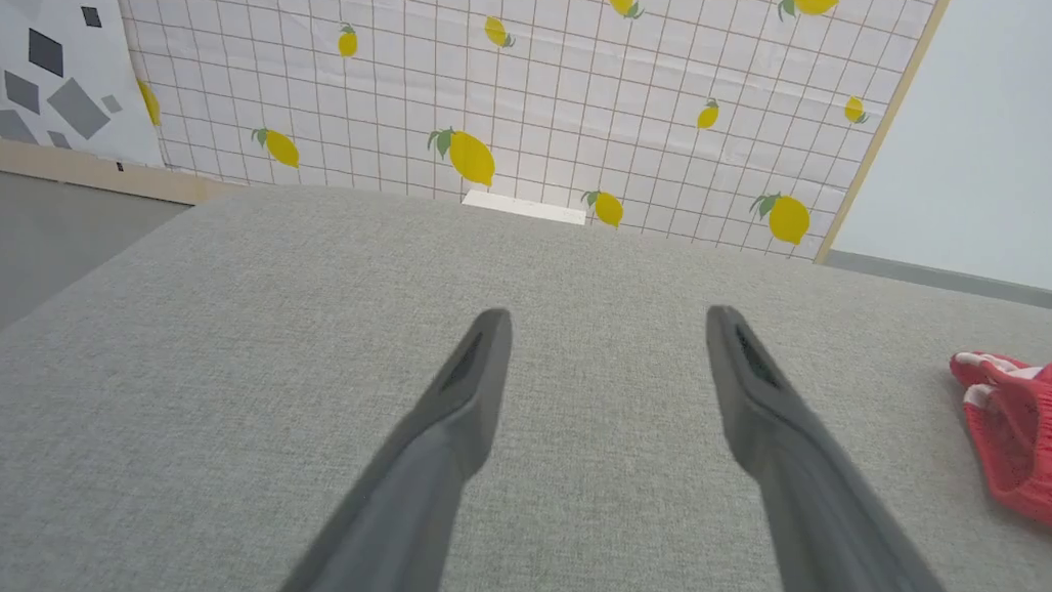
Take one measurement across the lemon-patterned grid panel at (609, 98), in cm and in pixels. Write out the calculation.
Physical size ≈ 125.4 cm
Opposite edges: (158, 98), (901, 98)
Size in the image = 901 - 158 = 743 px
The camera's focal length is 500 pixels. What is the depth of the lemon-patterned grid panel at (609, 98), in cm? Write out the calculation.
Distance = focal length * physical size / size in the image = 500 * 125.4 / 743 = 84.4 cm
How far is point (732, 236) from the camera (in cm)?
93.7
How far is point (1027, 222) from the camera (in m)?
1.072
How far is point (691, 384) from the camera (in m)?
0.263
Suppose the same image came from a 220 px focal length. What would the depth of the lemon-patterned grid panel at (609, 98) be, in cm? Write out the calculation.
Distance = focal length * physical size / size in the image = 220 * 125.4 / 743 = 37.1 cm
